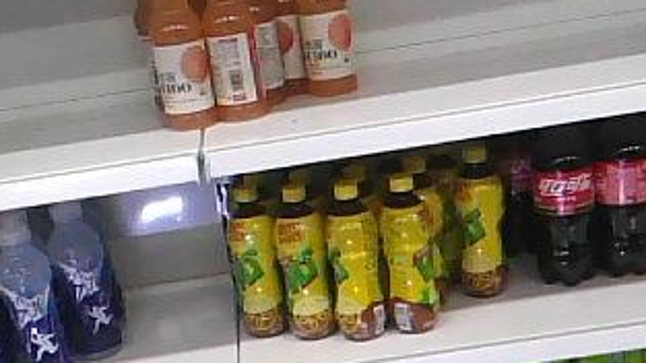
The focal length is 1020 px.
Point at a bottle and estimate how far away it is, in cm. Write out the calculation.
Location: (564, 168)
Endpoints: (535, 206), (593, 206)
Apparent span = 593 - 535 = 58 px
True span ≈ 7.3 cm
Distance from the camera = focal length × true span / apparent span = 1020 × 7.3 / 58 = 128.4 cm
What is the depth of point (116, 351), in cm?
139.2
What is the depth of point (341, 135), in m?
1.138
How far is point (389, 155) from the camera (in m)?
1.274
